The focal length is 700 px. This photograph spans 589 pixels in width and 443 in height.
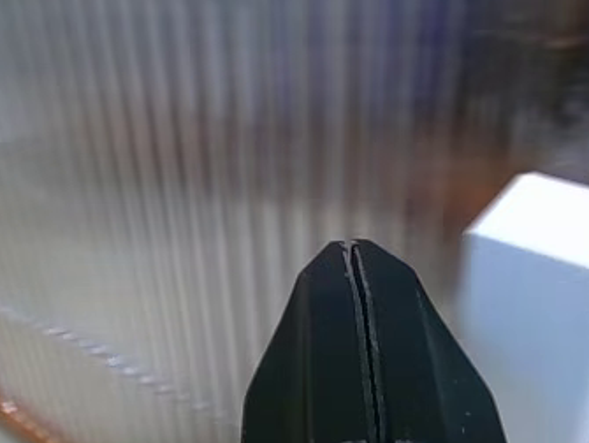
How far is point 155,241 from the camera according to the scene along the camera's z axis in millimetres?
171

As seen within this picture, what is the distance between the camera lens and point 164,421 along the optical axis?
0.678 feet

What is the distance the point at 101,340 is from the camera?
0.686 ft

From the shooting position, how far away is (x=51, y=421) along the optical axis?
0.268m

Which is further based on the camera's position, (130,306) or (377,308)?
(130,306)

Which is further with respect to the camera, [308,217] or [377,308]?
[308,217]

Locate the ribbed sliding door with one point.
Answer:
[268,69]

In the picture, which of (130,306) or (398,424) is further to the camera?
(130,306)

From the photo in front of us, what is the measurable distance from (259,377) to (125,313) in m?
0.122

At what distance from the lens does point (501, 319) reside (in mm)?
93

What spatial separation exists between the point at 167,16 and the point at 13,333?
0.512 ft

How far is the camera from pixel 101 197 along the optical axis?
0.177 meters

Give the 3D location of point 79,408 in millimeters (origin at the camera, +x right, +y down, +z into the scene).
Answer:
(-76, 67, 246)

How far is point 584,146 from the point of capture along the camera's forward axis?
0.100 meters

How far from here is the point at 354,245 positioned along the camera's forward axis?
10.3 cm

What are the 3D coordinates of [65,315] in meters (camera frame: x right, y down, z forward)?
(-0.071, 0.029, 0.215)

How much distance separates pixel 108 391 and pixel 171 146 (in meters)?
0.105

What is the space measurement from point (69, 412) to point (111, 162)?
0.414 ft

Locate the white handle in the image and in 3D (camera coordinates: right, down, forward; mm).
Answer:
(552, 333), at (36, 15, 95)
